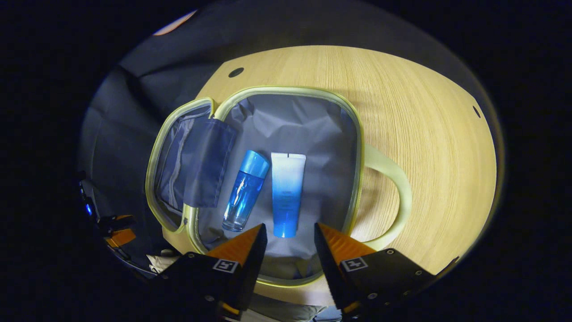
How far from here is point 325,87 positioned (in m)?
0.239

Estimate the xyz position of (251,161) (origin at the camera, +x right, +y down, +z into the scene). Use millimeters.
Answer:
(-52, -6, 208)

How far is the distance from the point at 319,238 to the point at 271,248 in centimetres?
10.8

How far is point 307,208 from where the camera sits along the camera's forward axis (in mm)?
187

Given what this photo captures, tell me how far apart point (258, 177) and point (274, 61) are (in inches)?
13.69

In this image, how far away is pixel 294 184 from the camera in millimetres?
191

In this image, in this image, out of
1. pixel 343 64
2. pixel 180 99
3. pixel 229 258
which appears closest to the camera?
pixel 229 258

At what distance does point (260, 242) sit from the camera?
0.386 ft

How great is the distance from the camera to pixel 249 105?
240 millimetres

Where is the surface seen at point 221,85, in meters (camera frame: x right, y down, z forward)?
(-0.199, -0.275, 0.339)

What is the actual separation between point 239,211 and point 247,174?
67mm

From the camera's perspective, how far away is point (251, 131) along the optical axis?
25.7 cm

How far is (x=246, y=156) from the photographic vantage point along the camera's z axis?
0.211m

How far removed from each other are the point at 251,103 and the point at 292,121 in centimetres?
9.0

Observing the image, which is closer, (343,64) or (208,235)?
(208,235)

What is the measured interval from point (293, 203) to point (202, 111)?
29.2 cm

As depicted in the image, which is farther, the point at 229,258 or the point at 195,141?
the point at 195,141

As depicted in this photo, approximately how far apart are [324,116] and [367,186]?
0.439ft

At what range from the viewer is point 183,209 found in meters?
0.175

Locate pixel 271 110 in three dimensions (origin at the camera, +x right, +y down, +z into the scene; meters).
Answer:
(-0.028, -0.109, 0.235)

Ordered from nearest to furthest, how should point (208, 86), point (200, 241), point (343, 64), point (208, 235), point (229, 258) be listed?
point (229, 258) < point (200, 241) < point (208, 235) < point (343, 64) < point (208, 86)

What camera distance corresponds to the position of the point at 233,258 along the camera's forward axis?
2.95 inches

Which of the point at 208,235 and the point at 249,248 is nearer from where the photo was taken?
the point at 249,248
